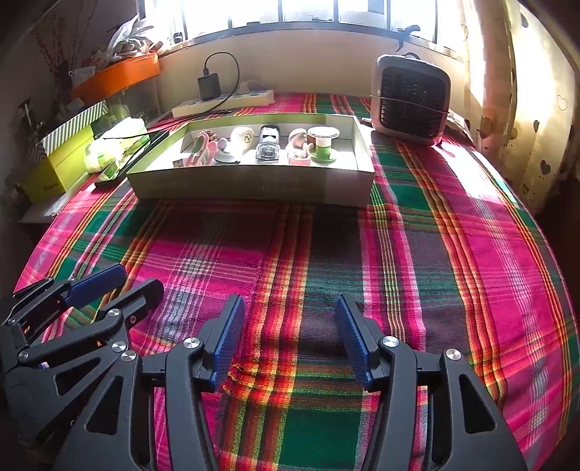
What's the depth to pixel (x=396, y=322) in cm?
~12 cm
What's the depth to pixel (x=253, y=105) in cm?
~42 cm
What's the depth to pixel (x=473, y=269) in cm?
~13 cm
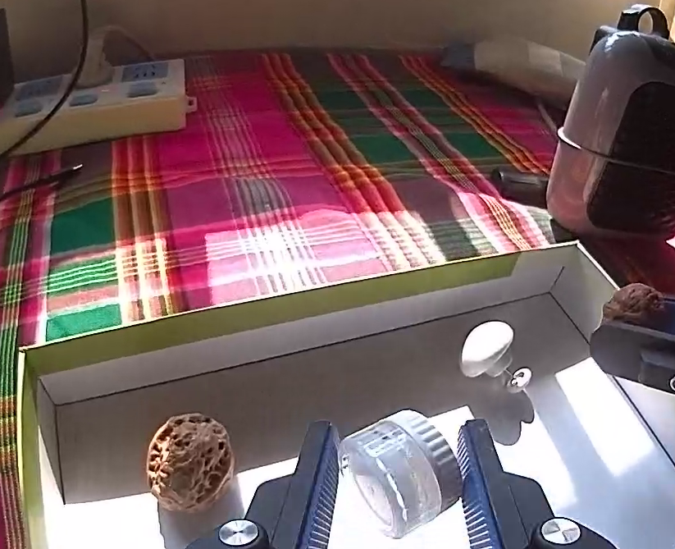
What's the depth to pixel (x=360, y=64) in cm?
~45 cm
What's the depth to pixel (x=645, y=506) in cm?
~16 cm
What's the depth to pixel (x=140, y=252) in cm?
~23 cm
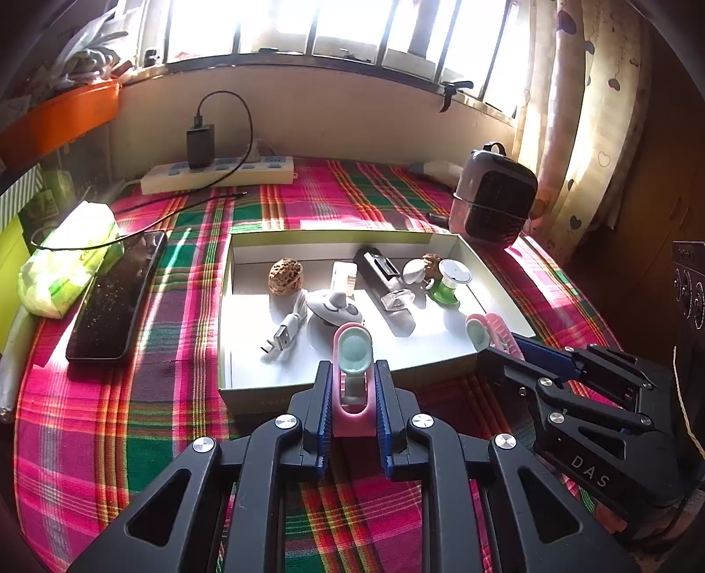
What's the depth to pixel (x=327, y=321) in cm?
~19 cm
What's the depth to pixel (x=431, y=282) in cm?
~26 cm
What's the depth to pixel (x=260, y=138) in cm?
~43 cm
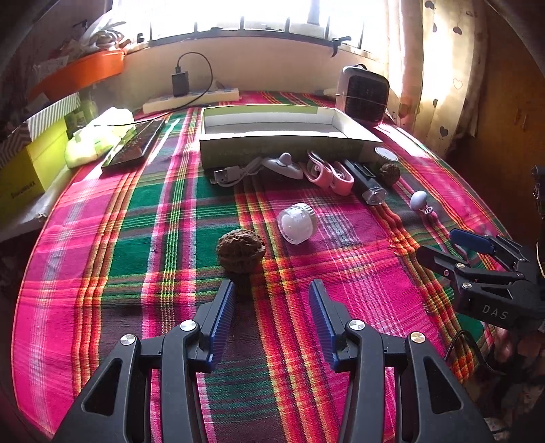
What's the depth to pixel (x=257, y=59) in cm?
~48 cm
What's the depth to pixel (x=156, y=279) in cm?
~13 cm
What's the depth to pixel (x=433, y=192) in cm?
~25 cm
